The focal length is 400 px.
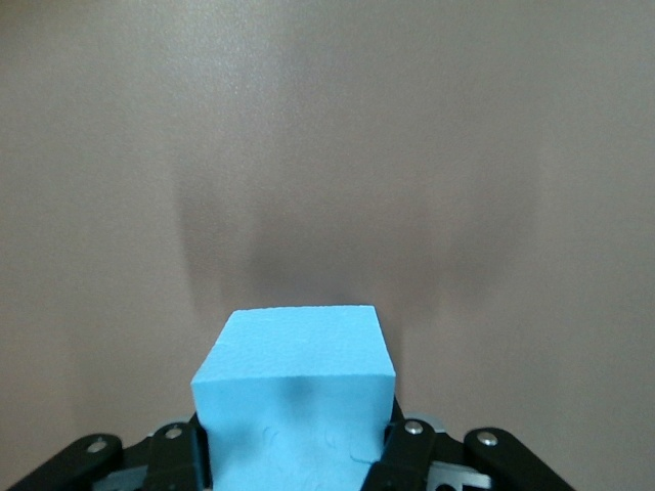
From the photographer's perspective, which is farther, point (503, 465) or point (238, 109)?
point (238, 109)

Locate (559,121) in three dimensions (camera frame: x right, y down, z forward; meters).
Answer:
(0.093, -0.051, 0.159)

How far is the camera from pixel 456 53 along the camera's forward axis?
0.501 feet

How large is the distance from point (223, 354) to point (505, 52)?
153mm

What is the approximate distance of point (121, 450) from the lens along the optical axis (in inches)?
4.30

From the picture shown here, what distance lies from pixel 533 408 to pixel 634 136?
128mm

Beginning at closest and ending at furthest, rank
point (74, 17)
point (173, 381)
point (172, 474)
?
point (172, 474) → point (74, 17) → point (173, 381)

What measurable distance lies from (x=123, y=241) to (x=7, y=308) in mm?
60

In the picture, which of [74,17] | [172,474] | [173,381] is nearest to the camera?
[172,474]

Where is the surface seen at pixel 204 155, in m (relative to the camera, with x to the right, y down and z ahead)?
(-0.051, -0.037, 0.159)

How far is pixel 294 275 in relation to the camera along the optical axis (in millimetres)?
170

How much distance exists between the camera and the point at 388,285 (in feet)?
0.564

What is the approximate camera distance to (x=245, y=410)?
0.372 feet

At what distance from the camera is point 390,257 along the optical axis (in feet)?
0.555

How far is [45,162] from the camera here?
15.7 cm

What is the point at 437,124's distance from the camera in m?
0.158

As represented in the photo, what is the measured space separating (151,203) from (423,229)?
0.113 m

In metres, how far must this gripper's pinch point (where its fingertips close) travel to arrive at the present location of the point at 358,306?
0.042

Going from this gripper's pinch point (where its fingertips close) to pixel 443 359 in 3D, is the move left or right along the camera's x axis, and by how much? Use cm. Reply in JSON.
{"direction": "right", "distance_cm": 6.3}

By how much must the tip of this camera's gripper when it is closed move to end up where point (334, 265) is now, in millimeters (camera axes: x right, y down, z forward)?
(13, -52, 6)

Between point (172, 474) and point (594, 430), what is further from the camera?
point (594, 430)

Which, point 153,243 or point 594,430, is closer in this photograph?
point 153,243

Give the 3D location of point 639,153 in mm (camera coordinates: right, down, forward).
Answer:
(128, -39, 163)

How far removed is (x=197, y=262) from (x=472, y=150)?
12.3cm

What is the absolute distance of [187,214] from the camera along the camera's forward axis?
163 mm

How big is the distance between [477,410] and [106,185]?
0.192 metres

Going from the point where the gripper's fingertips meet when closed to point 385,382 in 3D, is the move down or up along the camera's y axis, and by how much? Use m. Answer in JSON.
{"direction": "up", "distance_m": 0.021}
